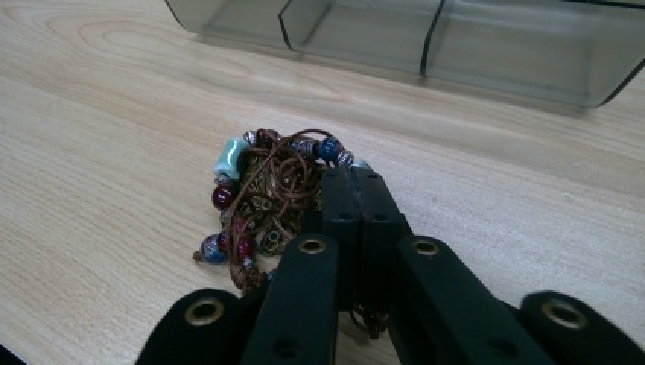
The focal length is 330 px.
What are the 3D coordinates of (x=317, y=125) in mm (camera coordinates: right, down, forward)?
(-2, -23, 135)

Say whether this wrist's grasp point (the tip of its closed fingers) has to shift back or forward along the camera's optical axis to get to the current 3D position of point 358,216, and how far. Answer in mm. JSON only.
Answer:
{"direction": "back", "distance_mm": 37}

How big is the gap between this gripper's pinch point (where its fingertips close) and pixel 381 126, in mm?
37

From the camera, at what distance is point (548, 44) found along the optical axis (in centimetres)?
14.0

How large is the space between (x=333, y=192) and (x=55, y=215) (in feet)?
0.389

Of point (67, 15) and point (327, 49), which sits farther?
point (67, 15)

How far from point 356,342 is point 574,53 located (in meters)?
0.143

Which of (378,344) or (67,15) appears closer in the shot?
(378,344)

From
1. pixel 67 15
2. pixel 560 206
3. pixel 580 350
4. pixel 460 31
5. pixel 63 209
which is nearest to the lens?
pixel 580 350

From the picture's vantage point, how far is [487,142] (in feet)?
0.396

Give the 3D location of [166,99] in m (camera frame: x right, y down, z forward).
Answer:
(-0.073, -0.039, 0.155)

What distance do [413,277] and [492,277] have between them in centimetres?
5.0

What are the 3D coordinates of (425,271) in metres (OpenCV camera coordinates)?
(0.020, 0.017, 0.063)

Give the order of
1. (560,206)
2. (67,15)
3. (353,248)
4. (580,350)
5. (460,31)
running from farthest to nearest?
(67,15), (460,31), (560,206), (353,248), (580,350)

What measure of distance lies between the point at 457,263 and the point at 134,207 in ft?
0.382

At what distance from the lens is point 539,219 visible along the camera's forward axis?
0.344 feet

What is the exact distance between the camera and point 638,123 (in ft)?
0.382

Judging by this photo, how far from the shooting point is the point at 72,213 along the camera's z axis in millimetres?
129

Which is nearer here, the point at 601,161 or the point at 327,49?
the point at 601,161

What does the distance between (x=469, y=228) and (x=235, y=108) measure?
4.17 inches

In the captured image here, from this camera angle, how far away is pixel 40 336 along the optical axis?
106 millimetres

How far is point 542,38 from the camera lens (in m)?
0.142

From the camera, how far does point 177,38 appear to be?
0.582 feet

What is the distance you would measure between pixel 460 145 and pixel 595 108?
5.2 centimetres

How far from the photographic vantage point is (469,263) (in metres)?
0.101

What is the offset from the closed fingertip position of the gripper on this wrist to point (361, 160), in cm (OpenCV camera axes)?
(0.5, -1.4, 0.8)

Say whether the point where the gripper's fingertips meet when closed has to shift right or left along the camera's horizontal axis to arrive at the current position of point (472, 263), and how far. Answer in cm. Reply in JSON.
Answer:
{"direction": "right", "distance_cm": 3.7}
